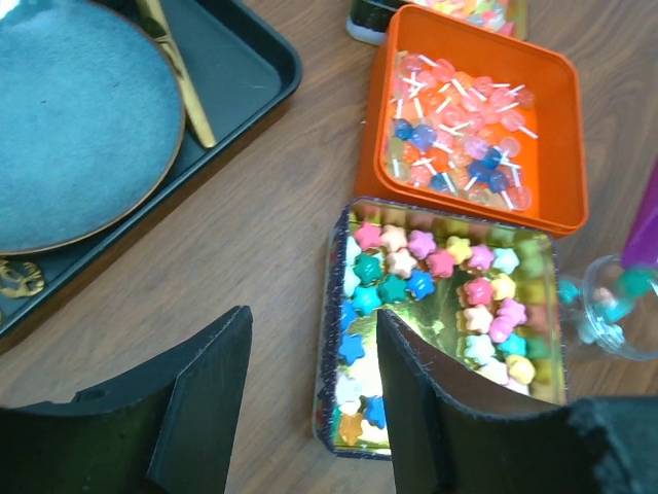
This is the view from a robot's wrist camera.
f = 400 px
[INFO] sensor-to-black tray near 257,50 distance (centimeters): 36.3
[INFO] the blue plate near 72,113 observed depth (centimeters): 29.8
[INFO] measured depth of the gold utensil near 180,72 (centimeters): 33.5
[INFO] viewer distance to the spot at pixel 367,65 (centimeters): 39.3
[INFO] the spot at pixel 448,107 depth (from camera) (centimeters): 39.0
